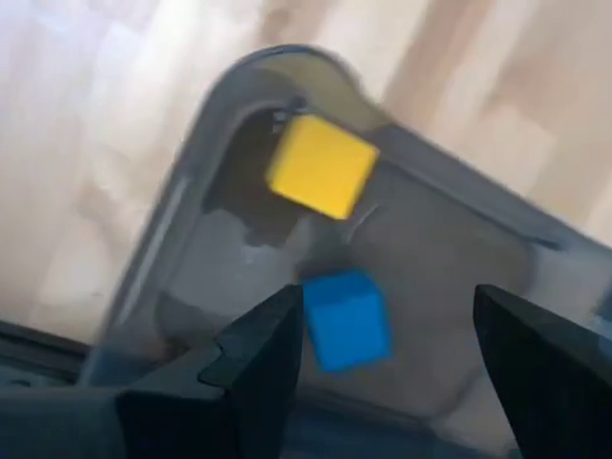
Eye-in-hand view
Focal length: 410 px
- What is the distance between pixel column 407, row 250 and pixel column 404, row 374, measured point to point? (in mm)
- around 73 millimetres
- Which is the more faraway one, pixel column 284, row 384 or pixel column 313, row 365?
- pixel column 313, row 365
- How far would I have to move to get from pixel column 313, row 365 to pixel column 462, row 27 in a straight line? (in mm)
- around 177 millimetres
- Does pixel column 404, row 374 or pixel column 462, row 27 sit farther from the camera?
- pixel column 404, row 374
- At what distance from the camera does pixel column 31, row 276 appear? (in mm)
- around 179 millimetres
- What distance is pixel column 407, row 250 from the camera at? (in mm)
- around 205 millimetres
